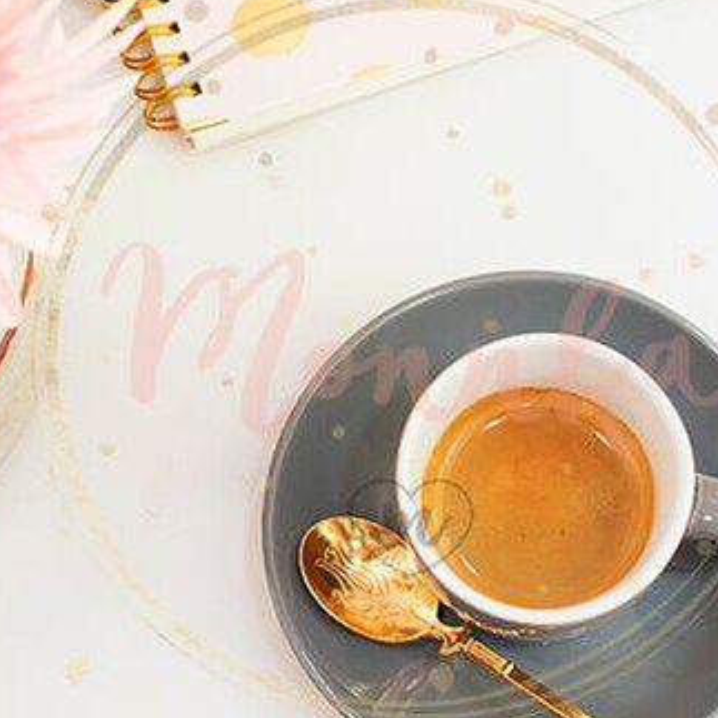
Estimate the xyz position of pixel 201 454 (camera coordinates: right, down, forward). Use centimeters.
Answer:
(-6, 4, 60)

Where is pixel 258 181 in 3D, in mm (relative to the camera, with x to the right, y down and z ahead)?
(-40, -70, 628)

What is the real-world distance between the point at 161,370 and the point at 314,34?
14cm

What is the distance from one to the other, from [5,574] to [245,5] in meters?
0.24

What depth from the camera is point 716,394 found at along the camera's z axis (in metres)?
0.58

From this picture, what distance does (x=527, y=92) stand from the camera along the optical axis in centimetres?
64

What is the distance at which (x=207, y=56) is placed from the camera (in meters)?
0.62

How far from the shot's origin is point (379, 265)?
620mm

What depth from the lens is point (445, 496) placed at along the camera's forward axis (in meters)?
0.56

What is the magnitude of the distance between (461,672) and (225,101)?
0.24 m

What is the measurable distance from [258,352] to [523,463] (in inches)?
4.4

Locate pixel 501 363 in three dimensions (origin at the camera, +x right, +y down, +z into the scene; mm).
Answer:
(48, 2, 539)

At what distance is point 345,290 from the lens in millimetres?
617

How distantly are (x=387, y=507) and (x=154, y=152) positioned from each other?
0.57 feet

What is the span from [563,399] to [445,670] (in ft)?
0.34

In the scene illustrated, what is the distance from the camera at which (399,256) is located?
0.62m

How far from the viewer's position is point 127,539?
59cm

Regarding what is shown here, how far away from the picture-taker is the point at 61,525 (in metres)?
0.59
